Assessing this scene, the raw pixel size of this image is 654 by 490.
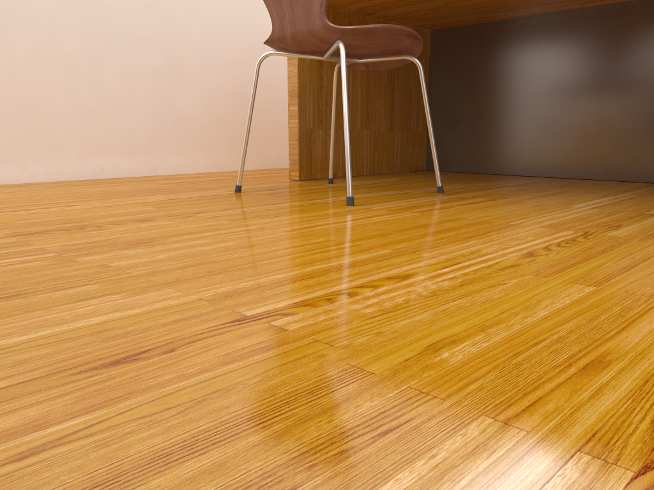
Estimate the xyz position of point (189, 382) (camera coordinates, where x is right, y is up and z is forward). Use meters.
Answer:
(-0.09, -0.09, 0.37)

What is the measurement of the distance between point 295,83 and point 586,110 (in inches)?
38.4

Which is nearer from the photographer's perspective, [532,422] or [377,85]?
[532,422]

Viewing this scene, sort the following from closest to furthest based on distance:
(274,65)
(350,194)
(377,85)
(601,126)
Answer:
1. (350,194)
2. (601,126)
3. (377,85)
4. (274,65)

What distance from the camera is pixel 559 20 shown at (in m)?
1.91

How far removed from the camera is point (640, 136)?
5.88ft

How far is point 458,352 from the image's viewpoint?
417 mm

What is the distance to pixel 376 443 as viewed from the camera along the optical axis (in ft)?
0.97

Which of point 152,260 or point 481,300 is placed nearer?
point 481,300

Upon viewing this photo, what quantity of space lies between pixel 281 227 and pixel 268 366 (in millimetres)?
586

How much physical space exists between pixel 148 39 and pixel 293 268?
1.68m

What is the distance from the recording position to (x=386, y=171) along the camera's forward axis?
2185 mm

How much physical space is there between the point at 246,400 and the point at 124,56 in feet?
6.30

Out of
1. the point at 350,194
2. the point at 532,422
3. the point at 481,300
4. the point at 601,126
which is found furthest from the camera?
the point at 601,126

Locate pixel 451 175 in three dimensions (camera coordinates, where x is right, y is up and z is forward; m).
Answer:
(0.47, 0.26, 2.14)

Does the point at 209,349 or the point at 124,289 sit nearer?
the point at 209,349

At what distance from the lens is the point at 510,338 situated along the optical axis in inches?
17.5

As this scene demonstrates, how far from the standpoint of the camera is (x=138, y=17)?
2.00 metres

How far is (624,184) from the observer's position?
1766 mm

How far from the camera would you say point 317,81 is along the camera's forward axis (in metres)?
1.86

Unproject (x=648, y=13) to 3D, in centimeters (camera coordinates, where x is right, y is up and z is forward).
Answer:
(98, 71, 173)

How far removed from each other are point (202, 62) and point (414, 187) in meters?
1.06

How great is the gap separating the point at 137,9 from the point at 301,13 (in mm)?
953
